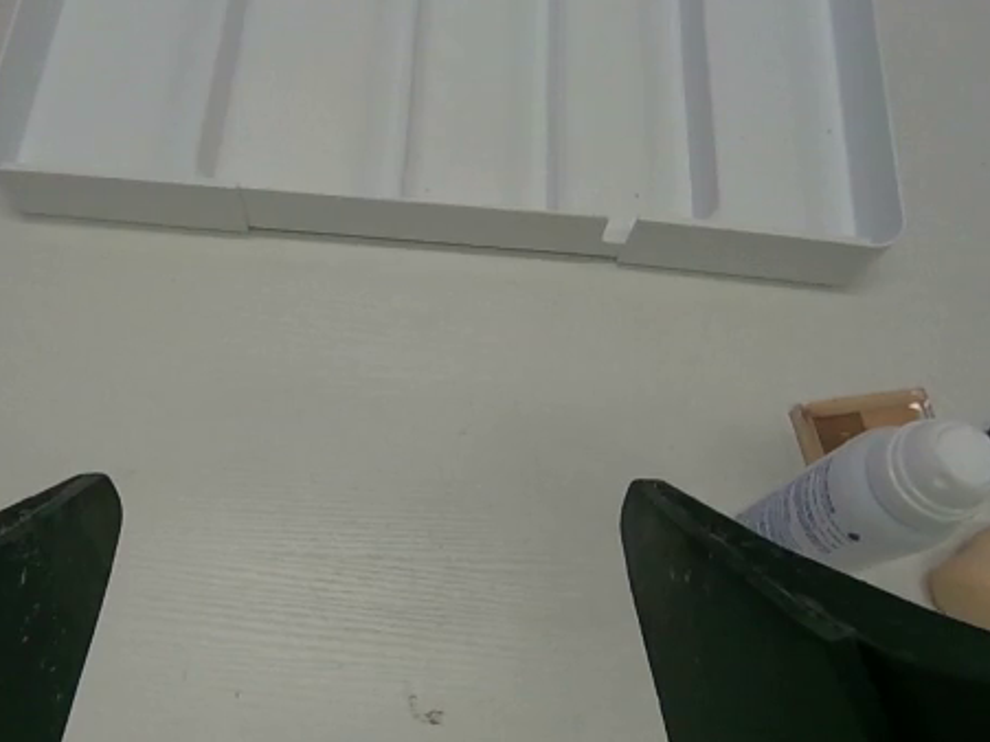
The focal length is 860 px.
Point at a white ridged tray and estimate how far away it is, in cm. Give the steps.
Location: (477, 51)
Edges: (11, 27), (881, 78)
Apparent span = √((881 - 11)² + (78 - 27)²) = 871 px
Physical span ≈ 47.2 cm
Depth = focal length × physical span / apparent span = 860 × 47.2 / 871 = 46.6 cm
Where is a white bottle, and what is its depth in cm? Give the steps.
Location: (896, 490)
Edges: (844, 447), (911, 553)
Apparent span = √((911 - 844)² + (553 - 447)²) = 125 px
Physical span ≈ 3.9 cm
Depth = focal length × physical span / apparent span = 860 × 3.9 / 125 = 26.8 cm
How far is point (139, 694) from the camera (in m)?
0.365
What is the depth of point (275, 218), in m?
0.435
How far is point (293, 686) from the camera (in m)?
0.368
